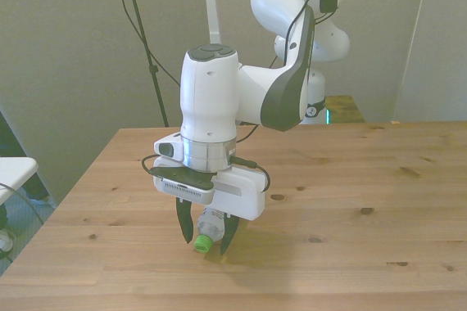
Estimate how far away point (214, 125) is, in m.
0.46
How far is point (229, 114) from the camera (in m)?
0.46
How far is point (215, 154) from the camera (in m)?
0.47
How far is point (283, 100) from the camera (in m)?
0.48
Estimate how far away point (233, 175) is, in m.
0.49
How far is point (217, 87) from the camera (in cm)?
43.5
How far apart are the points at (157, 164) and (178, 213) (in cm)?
10.1
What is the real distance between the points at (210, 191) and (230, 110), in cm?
14.5
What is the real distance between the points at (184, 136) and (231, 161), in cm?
8.2
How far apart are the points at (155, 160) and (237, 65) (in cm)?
21.6
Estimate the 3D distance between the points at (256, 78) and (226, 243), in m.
0.28
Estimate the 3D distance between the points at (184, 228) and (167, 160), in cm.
14.4
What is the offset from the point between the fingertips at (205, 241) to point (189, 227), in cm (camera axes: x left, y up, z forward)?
3.2, 2.4, 1.3
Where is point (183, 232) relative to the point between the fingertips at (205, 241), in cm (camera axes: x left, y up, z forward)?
3.9, 1.7, -0.1
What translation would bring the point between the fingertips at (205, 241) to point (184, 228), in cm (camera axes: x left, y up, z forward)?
3.7, 2.5, -0.2
